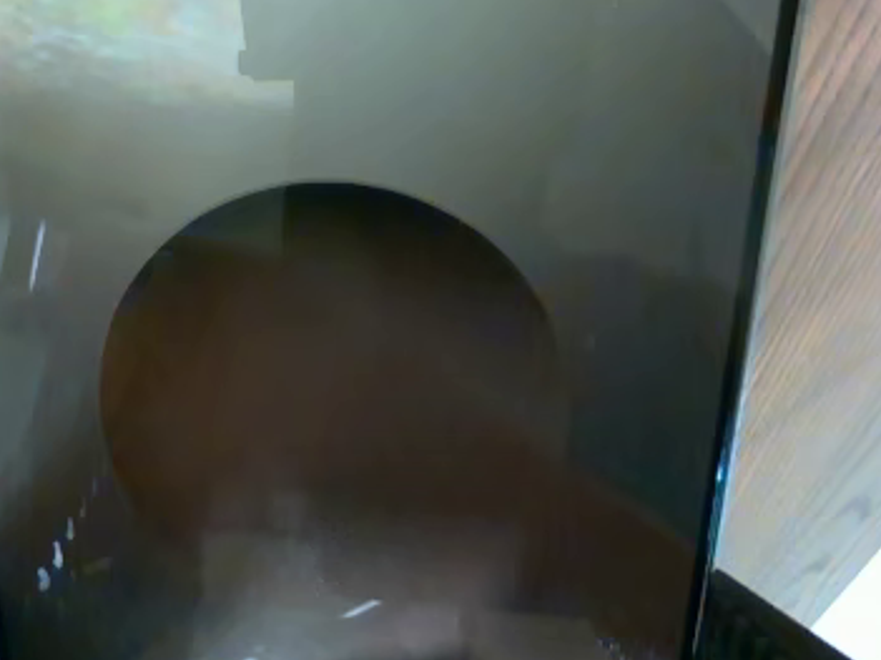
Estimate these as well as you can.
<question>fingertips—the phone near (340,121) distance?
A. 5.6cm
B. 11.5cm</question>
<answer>A. 5.6cm</answer>
